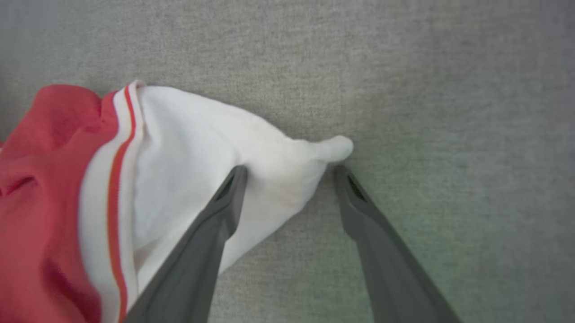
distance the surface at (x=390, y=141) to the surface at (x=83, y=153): 125 mm
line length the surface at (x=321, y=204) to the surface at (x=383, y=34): 75 mm
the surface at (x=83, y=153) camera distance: 87 mm
